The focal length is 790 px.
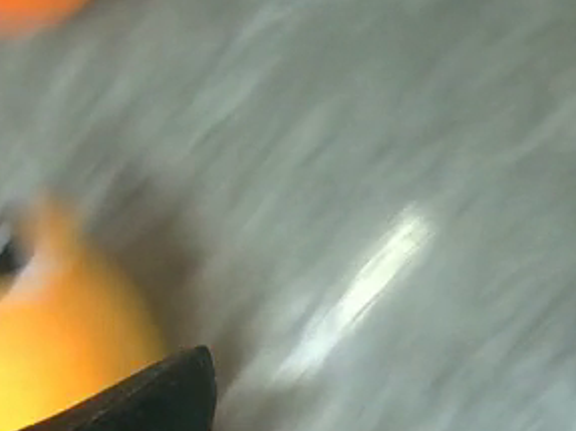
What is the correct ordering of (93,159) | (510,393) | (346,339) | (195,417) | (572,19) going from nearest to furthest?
(195,417)
(572,19)
(510,393)
(346,339)
(93,159)

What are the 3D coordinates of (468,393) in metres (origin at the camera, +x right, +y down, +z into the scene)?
(0.072, 0.072, 0.308)

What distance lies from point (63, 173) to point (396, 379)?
17.6 centimetres

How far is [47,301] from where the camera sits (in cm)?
29.6

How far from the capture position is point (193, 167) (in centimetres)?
35.0

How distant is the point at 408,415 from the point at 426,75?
0.14 m

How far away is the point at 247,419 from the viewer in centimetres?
35.3

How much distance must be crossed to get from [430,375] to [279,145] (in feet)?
0.37

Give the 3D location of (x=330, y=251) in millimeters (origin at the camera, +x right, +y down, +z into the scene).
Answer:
(18, 15, 327)

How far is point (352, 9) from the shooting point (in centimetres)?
31.3

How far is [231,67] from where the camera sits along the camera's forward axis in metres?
0.34

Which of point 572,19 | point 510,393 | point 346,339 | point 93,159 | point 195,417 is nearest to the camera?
point 195,417

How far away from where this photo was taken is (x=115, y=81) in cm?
36.1

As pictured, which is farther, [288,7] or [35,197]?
[35,197]

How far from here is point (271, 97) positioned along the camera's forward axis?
331 mm

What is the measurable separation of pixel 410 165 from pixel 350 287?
0.06m

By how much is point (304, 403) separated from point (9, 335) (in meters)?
0.12

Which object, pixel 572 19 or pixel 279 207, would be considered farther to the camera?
pixel 279 207

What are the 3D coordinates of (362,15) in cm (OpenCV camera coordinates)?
(2.9, -7.7, 31.1)

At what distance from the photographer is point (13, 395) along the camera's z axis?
0.954ft

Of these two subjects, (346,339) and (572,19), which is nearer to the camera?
(572,19)

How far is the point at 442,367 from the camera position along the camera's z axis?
312mm

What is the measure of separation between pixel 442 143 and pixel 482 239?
0.132 feet
